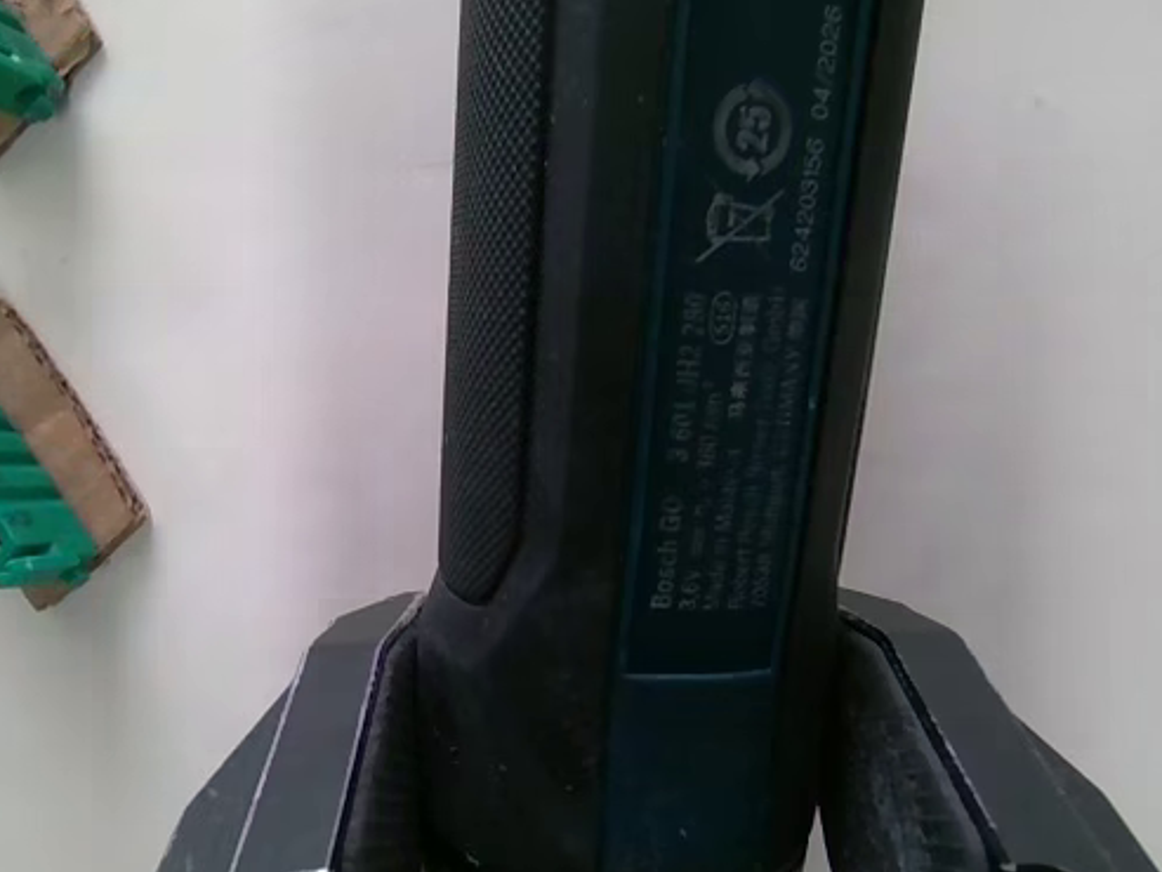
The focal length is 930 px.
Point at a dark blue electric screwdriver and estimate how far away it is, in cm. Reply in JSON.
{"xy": [677, 161], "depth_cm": 6.0}
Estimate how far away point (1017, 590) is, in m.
0.095
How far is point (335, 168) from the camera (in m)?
0.115
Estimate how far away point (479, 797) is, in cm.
7.6
